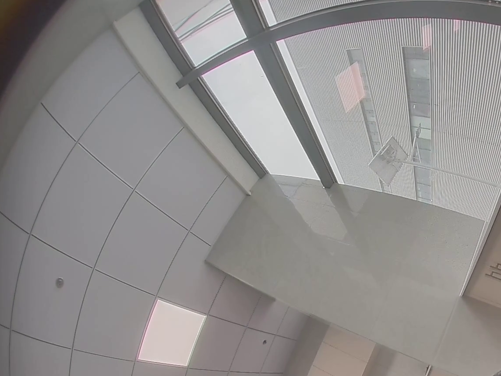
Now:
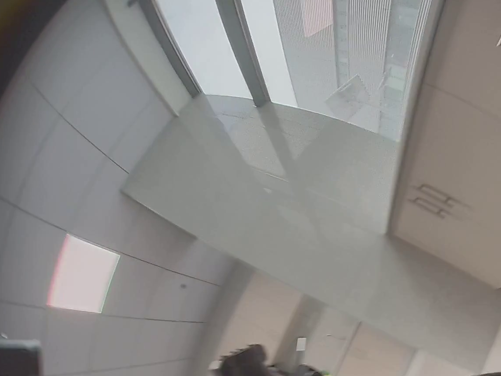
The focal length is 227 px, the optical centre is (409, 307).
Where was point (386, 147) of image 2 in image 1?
[449, 217]
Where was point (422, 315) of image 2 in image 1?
[499, 363]
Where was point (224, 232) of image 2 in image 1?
[321, 302]
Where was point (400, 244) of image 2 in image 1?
[474, 303]
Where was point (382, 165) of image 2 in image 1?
[448, 234]
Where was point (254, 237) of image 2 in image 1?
[349, 307]
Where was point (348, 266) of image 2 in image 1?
[433, 327]
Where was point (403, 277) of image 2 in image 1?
[480, 332]
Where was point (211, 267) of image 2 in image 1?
[291, 324]
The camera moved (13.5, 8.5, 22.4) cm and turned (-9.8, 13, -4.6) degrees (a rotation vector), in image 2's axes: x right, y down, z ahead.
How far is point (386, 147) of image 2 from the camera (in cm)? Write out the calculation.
Same point in image 1: (449, 217)
Lens distortion: too large to triangulate
Estimated depth ~ 113.8 cm
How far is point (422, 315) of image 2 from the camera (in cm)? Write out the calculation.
Same point in image 1: (499, 363)
Lens distortion: too large to triangulate
Estimated depth ~ 110.9 cm
